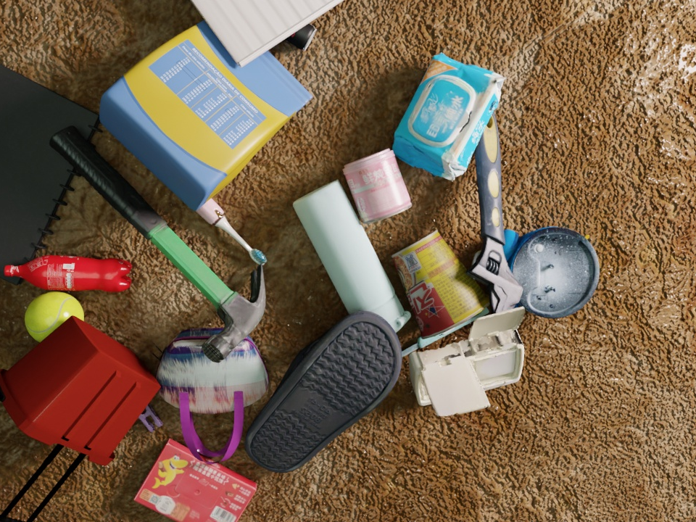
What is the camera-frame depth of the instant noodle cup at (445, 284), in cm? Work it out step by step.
Edges: (418, 240), (459, 322)
Real span across the view ≈ 11.5 cm
Apparent span = √((459 − 418)² + (322 − 240)²) = 92 px
Focal length ≈ 670 px
Distance from the camera = focal length × real span ÷ apparent span = 670 × 11.5 ÷ 92 = 83.8 cm
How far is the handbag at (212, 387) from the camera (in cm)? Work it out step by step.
Edges: (214, 328), (214, 459)
Real span across the view ≈ 16.6 cm
Apparent span = 459 − 328 = 131 px
Distance from the camera = focal length × real span ÷ apparent span = 670 × 16.6 ÷ 131 = 84.9 cm
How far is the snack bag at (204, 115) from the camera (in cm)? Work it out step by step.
Edges: (270, 53), (153, 174)
Real span across the view ≈ 19.7 cm
Apparent span = √((270 − 153)² + (174 − 53)²) = 168 px
Distance from the camera = focal length × real span ÷ apparent span = 670 × 19.7 ÷ 168 = 78.6 cm
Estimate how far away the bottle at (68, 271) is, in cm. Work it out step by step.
Edges: (3, 272), (130, 277)
Real span across the view ≈ 15.3 cm
Apparent span = √((130 − 3)² + (277 − 272)²) = 127 px
Distance from the camera = focal length × real span ÷ apparent span = 670 × 15.3 ÷ 127 = 80.7 cm
